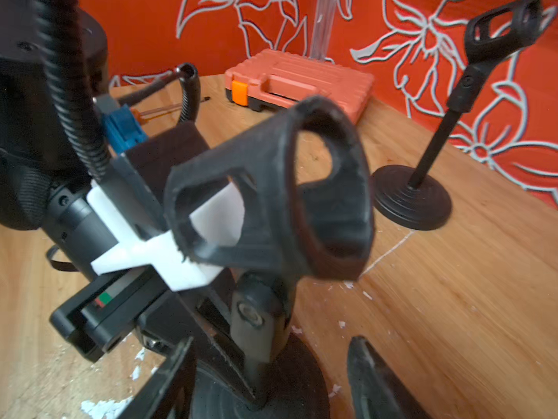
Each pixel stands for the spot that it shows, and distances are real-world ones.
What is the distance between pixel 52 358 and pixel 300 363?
0.664 feet

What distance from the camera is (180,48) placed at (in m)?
0.607

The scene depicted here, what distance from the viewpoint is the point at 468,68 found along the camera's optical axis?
266 millimetres

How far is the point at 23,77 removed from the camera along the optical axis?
102 mm

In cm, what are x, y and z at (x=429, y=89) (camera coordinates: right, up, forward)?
(31.3, 23.3, 54.6)

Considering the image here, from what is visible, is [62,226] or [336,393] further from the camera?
[336,393]

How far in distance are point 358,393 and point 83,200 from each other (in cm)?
16.5

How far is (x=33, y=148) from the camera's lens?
0.126 metres

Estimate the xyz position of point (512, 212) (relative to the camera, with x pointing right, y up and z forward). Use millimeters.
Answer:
(337, -4, 385)

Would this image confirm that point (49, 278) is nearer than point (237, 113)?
Yes

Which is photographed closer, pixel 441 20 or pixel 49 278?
pixel 49 278

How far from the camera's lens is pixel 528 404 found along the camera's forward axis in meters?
0.225

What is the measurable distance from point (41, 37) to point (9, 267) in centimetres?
30.3

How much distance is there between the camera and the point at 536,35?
23.3 cm

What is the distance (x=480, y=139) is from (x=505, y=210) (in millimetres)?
166

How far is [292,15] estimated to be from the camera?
690 mm

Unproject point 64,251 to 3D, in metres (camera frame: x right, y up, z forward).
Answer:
(-0.128, -0.023, 0.153)

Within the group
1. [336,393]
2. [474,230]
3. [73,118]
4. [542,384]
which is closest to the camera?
[73,118]

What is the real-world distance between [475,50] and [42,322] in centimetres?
46.4

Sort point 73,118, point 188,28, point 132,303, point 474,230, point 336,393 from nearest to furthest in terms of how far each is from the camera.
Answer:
point 73,118
point 132,303
point 336,393
point 474,230
point 188,28

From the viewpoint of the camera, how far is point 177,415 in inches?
2.71

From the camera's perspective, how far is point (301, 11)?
696 millimetres

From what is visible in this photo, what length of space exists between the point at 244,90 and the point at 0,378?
475mm
